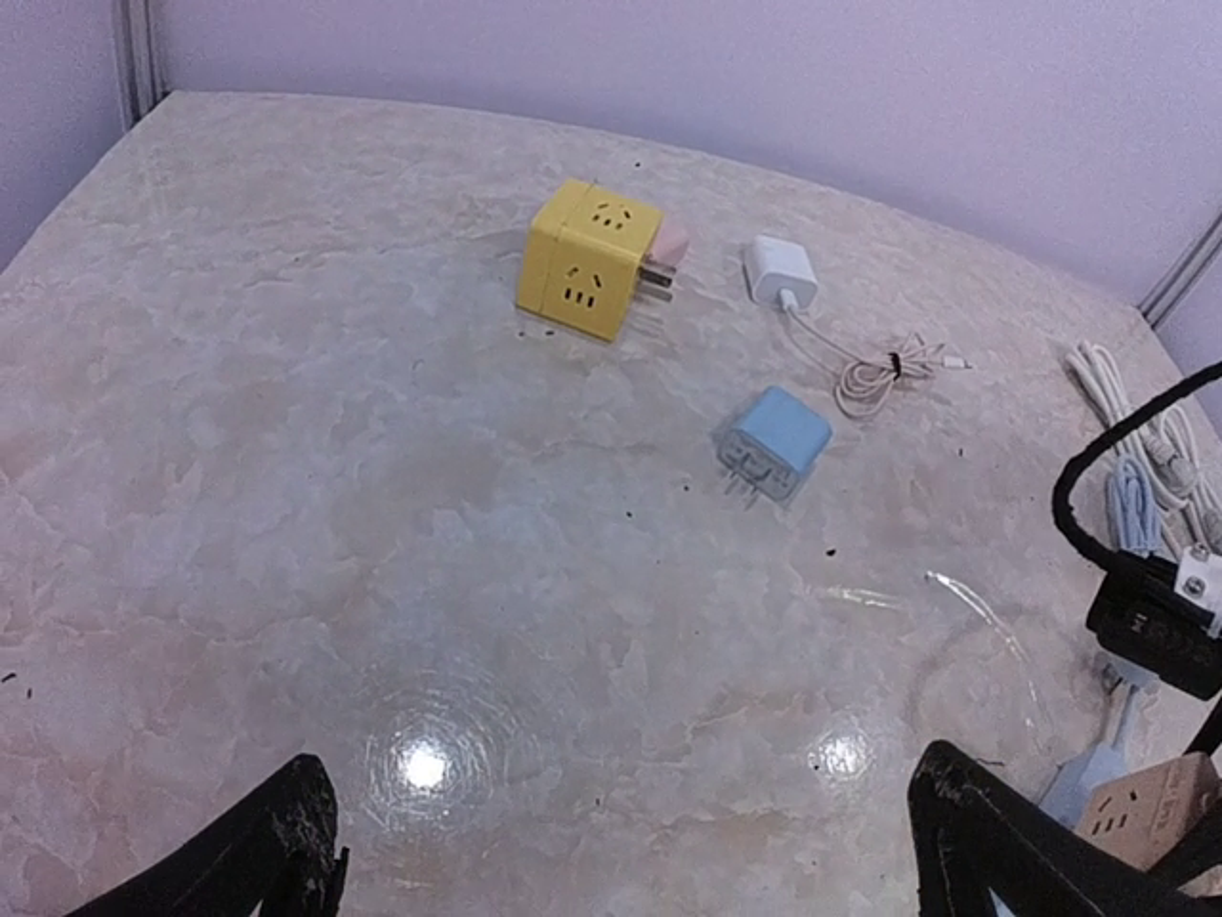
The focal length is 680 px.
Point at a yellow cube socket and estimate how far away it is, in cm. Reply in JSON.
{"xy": [592, 237], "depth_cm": 32.1}
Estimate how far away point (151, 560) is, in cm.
22.7
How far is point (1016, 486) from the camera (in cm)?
38.3
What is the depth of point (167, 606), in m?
0.219
